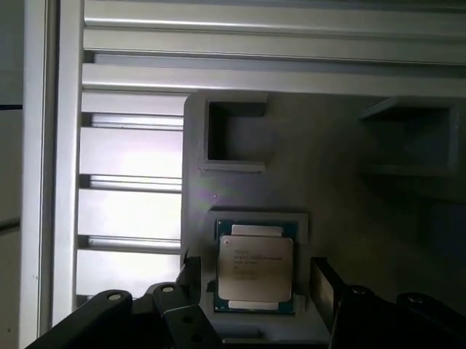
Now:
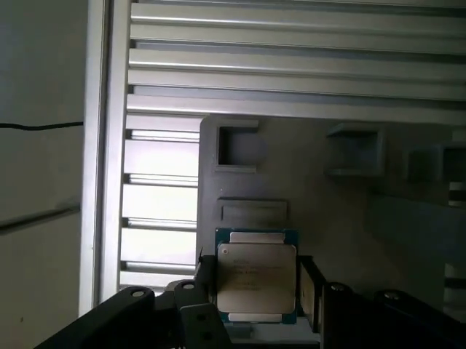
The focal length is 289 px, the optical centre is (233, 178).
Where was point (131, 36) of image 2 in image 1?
out of view
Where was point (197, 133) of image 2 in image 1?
[181, 117]
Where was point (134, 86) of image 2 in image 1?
[93, 53]
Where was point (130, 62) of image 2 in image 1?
[86, 18]
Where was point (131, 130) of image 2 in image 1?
[90, 114]
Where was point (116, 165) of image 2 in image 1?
[70, 163]
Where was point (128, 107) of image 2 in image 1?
[84, 82]
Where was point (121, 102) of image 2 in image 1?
[75, 76]
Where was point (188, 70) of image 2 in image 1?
[168, 30]
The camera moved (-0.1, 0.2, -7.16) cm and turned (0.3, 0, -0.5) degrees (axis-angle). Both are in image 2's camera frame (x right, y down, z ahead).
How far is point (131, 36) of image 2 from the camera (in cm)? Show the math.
Match in image 1: out of view, so can't triangulate
Estimated depth ≈ 25.2 cm
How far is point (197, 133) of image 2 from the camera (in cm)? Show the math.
Match in image 1: (181, 117)
Lens distortion: small
With the camera's turn undone = (181, 117) rotated by (-0.3, 0, 0.5) degrees = (182, 118)
Disparity in x = 182 − 197 = -15 px
Pixels from centre = 182 − 233 = -51 px
Depth = (focal length × move right − pixels from centre × move ahead) ÷ disparity = (289 × (-0.1) − (-51) × (-7.16)) ÷ (-15) = (-28.9 − 365.16) ÷ (-15) = -394.06 ÷ (-15) = 26.3 cm
